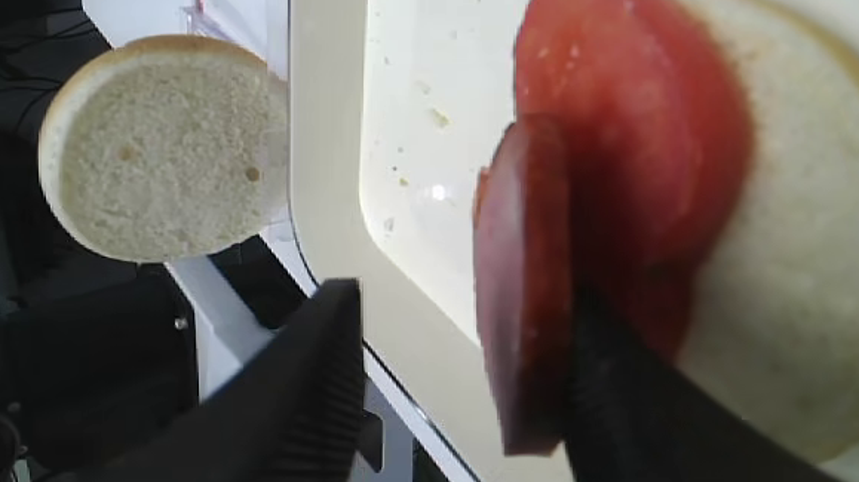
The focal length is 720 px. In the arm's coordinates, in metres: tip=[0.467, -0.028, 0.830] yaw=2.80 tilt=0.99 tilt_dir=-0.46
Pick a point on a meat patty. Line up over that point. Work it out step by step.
Meat patty: at (524, 279)
Where the gripper would land: (600, 287)
Gap right in the image: about 0.013 m (measured parallel to the ground, though from here the point appears left of the landing spot)
Gap up in the image: about 0.016 m
Image right, in the arm's axes = (cos(yaw), sin(yaw)) = (cos(2.80), sin(2.80)) = (-0.942, 0.335)
Image up, in the arm's axes = (-sin(yaw), cos(yaw)) = (-0.335, -0.942)
Move = gap right * image right + gap up * image up = 0.013 * (-0.942, 0.335) + 0.016 * (-0.335, -0.942) = (-0.018, -0.011) m
Target = tip + move = (0.467, -0.028) + (-0.018, -0.011) = (0.449, -0.039) m
Distance to move = sqrt((-0.018)^2 + (-0.011)^2) = 0.021 m
Lined up already (within 0.02 m)? 0.021 >= 0.02, so no
